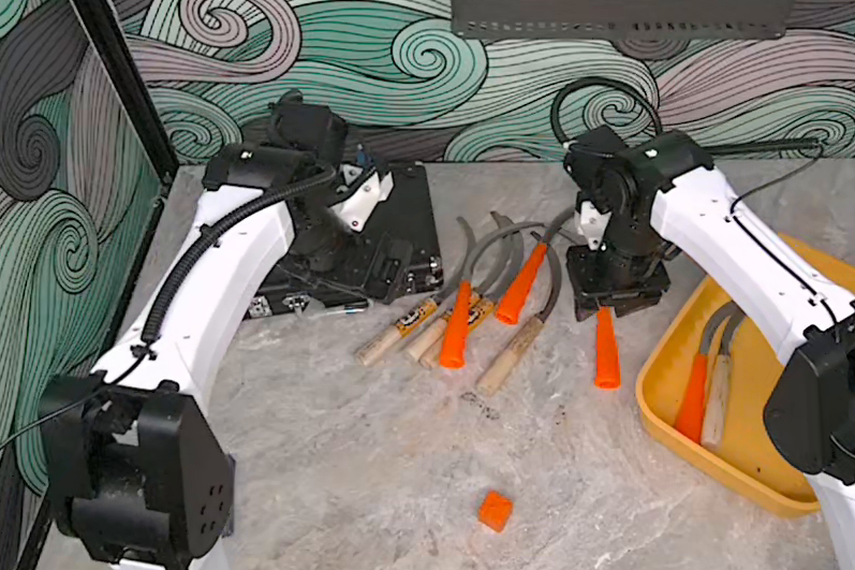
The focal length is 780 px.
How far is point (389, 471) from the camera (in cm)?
91.9
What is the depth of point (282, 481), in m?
0.909
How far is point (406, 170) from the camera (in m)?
1.148
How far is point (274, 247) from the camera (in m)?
0.593
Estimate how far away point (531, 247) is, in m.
1.134
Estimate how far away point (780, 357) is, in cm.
60.0
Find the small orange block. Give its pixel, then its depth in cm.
(495, 510), 86.4 cm
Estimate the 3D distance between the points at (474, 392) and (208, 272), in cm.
50.3
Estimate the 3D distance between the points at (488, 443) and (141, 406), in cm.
52.7
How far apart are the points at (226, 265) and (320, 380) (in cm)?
48.5
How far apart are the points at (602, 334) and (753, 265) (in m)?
0.436
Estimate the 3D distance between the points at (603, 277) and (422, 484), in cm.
32.8
